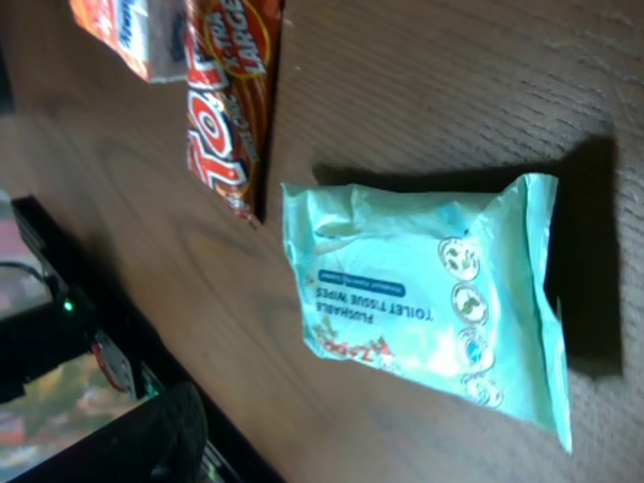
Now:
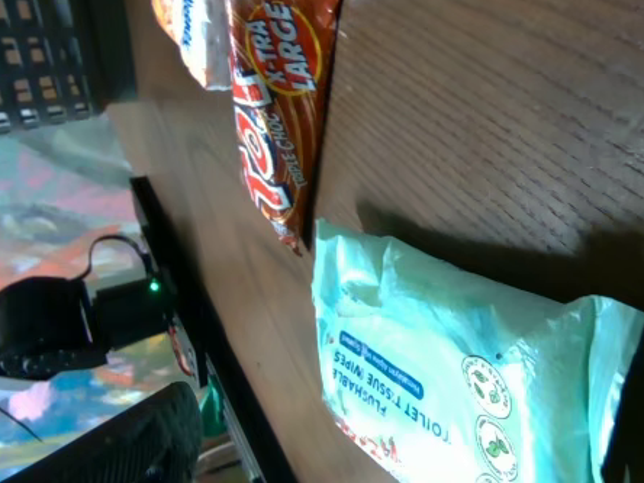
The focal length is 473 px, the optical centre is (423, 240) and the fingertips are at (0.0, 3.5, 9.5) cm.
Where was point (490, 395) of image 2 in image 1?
[462, 263]
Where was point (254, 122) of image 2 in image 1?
[212, 104]
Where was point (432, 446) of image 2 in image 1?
[418, 327]
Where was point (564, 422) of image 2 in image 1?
[516, 268]
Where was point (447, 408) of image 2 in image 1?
[427, 292]
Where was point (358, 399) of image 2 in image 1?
[345, 319]
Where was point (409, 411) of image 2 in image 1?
[394, 309]
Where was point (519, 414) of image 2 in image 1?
[485, 270]
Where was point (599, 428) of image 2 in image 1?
[538, 261]
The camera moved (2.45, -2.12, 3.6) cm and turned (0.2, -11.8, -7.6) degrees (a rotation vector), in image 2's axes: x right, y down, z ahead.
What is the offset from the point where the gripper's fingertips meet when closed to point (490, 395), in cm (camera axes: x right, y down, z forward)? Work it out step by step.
Same point in image 1: (462, 263)
Lens distortion: small
Corrected for the turn = (462, 263) rotated by (-0.2, 11.8, 7.6) degrees = (559, 277)
Disparity in y = 277 − 395 = -118 px
Pixels from centre = 277 − 240 = 37 px
Depth = (focal length × move down − pixels from centre × move ahead) / disparity = (473 × (-2.12) − 37 × 3.6) / (-118) = (-1002.76 − 133.2) / (-118) = -1135.96 / (-118) = 9.6 cm
Right of the camera = (x − centre x) × depth / focal length = (490 − 423) × 9.6 / 473 = 1.4 cm
Down from the camera = (y − centre y) × depth / focal length = (395 − 240) × 9.6 / 473 = 3.1 cm
From the fingertips = (right, down, depth) − fingertips = (1.4, 3.1, 9.6) − (0.0, 3.5, 9.5) = (1.4, -0.4, 0.1) cm
Would the fingertips close on that exact spot? yes
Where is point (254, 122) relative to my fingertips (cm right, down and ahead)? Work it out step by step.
Same point in image 1: (212, 104)
Lens distortion: small
Corrected for the turn = (212, 104) rotated by (-0.2, 11.8, 7.6) degrees = (338, 95)
Disparity in x = 338 − 254 = 84 px
Pixels from centre = 338 − 423 = -85 px
Depth = (focal length × move right − pixels from centre × move ahead) / disparity = (473 × 2.45 − (-85) × 3.6) / 84 = (1158.85 − (-306)) / 84 = 1464.85 / 84 = 17.4 cm
Right of the camera = (x − centre x) × depth / focal length = (254 − 423) × 17.4 / 473 = -6.2 cm
Down from the camera = (y − centre y) × depth / focal length = (122 − 240) × 17.4 / 473 = -4.3 cm
From the fingertips = (right, down, depth) − fingertips = (-6.2, -4.3, 17.4) − (0.0, 3.5, 9.5) = (-6.2, -7.8, 7.9) cm
Would the fingertips close on that exact spot? no
